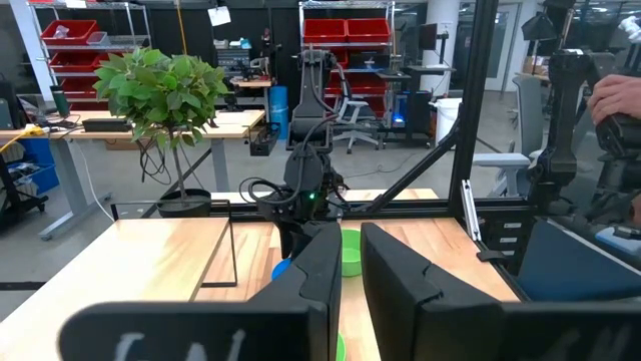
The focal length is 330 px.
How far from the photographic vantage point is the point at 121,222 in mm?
553

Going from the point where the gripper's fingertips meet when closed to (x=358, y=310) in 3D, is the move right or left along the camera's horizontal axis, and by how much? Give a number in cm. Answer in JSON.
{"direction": "right", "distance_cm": 5.1}

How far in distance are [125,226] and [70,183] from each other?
2.588 m

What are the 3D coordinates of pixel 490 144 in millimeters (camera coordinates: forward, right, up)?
(3399, 1760, 410)

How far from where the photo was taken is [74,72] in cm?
452.0

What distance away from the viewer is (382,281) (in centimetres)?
8.0

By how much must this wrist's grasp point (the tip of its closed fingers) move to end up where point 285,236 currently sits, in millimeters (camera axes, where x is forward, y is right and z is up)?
(495, -79, -78)

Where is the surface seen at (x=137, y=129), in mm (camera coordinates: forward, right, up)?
(605, -348, 101)

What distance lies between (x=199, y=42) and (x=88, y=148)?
216.8cm

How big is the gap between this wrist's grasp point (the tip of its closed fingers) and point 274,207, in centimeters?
45.0

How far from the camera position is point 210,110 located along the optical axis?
0.632m

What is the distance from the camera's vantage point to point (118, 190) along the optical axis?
3.027m

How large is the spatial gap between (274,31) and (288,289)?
5.343m

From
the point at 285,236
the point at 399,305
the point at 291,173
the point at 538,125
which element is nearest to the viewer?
the point at 399,305

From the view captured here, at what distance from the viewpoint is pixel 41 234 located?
2.370 meters

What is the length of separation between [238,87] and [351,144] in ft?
6.093

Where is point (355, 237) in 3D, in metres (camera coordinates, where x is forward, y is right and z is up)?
(0.742, 0.073, -0.122)

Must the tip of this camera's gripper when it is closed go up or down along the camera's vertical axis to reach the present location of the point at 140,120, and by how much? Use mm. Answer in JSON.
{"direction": "up", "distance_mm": 135}

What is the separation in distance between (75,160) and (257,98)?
8.859 ft

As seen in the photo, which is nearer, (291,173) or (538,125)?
(291,173)

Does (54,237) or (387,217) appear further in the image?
(54,237)

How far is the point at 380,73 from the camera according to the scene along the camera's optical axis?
14.003 feet

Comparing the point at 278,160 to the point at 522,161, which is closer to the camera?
the point at 522,161

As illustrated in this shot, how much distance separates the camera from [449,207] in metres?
0.865

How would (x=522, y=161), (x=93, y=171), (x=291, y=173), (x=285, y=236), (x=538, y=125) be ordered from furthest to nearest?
(x=93, y=171)
(x=538, y=125)
(x=522, y=161)
(x=285, y=236)
(x=291, y=173)

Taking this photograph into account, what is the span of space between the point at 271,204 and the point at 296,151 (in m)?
0.096

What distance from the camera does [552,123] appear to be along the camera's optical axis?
0.810m
